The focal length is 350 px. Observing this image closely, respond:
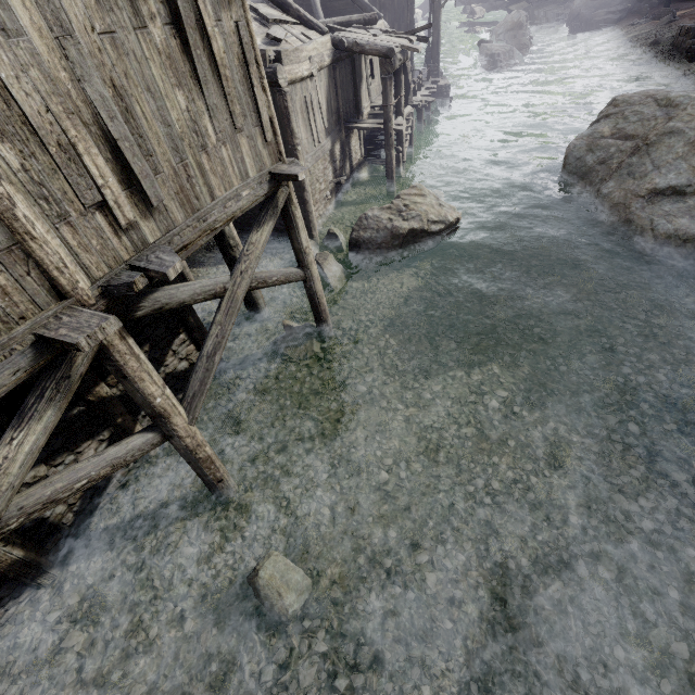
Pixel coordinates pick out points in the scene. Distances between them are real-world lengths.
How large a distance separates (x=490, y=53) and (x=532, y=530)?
145ft

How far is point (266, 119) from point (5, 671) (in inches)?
379

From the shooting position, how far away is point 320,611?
548 centimetres

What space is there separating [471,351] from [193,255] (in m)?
10.1

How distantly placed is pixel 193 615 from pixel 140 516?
6.96 feet

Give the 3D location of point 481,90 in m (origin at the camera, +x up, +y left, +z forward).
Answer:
(21.85, -11.41, 29.56)

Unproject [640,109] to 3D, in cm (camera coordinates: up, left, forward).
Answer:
(887, -1090, 1294)

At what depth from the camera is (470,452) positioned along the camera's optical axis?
713cm

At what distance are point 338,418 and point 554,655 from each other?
5152 millimetres

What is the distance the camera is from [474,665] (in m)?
4.88

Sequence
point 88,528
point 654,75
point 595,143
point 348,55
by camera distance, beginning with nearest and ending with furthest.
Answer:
point 88,528 < point 595,143 < point 348,55 < point 654,75

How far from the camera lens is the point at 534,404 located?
25.5 ft

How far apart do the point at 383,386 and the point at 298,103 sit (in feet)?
32.0

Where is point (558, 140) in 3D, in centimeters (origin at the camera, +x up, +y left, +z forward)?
(1116, -1140, 1875)

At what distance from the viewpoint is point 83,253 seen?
3.77 m

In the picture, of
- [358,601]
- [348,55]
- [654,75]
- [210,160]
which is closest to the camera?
[210,160]

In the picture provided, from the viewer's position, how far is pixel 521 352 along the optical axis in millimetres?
8852

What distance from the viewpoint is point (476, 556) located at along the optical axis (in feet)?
19.0

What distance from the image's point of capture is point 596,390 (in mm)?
7848

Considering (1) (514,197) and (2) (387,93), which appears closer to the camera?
(2) (387,93)

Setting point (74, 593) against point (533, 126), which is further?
point (533, 126)

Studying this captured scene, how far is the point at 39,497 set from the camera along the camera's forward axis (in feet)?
12.7

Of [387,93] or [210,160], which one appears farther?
[387,93]
